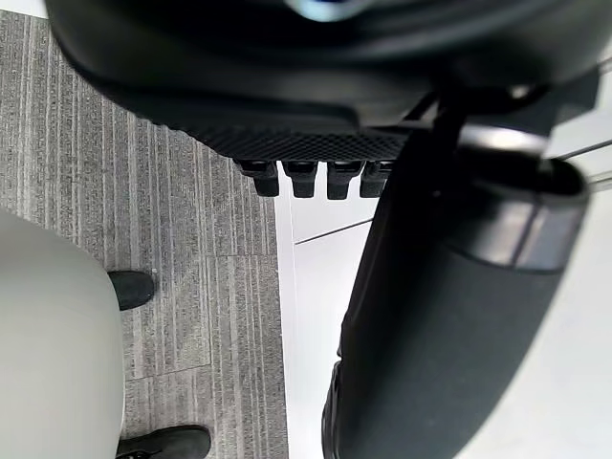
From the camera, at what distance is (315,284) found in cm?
48.4

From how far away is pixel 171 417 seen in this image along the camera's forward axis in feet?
1.671

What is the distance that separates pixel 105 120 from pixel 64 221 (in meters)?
0.193

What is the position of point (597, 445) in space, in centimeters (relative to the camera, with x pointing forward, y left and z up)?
(16.9, -17.0, -12.4)

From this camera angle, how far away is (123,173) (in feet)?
1.685

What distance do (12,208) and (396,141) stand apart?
24.86 inches

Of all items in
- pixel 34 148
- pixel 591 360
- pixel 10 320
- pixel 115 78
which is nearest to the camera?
pixel 115 78

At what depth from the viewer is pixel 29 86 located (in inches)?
18.09

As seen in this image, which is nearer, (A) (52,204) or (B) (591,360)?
(B) (591,360)

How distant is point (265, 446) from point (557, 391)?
0.568m

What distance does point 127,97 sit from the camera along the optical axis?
0.047 metres

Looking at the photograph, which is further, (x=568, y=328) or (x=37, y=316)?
(x=568, y=328)

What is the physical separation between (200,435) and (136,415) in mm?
115

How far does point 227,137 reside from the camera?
74 millimetres

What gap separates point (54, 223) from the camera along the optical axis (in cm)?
46.6

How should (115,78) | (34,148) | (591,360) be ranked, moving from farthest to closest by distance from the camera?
(34,148), (591,360), (115,78)

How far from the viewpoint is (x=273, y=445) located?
1.923 feet

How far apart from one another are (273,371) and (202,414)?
0.150 meters

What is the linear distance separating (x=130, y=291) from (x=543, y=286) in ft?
1.834

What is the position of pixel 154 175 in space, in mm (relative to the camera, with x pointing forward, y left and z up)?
(536, 313, 128)

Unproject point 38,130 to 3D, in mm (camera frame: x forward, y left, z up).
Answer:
(463, 468, 187)

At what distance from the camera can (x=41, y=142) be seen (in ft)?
1.523
